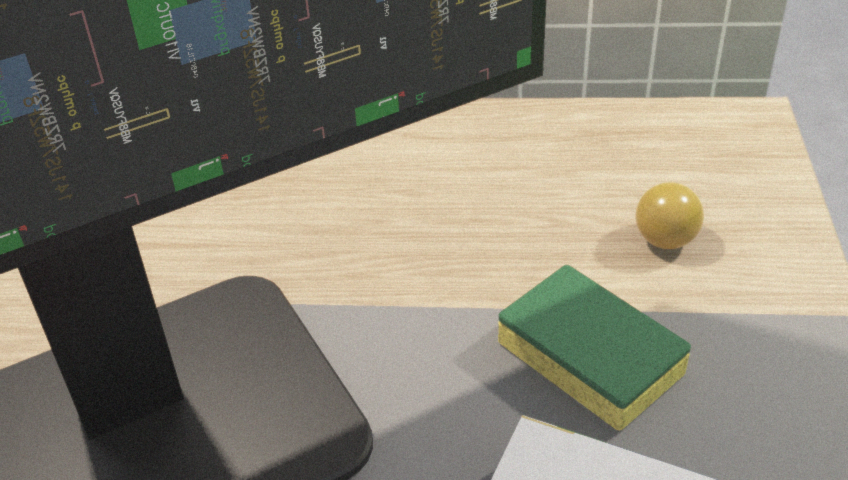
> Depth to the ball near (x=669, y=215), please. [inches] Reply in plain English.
Looks like 25.9 inches.
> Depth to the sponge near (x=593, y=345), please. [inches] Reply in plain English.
Looks like 23.3 inches.
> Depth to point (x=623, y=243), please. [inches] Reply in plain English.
Looks like 27.2 inches.
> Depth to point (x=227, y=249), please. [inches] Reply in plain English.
Looks like 27.6 inches.
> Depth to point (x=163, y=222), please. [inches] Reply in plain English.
Looks like 28.5 inches.
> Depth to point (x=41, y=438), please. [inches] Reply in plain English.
Looks like 22.8 inches.
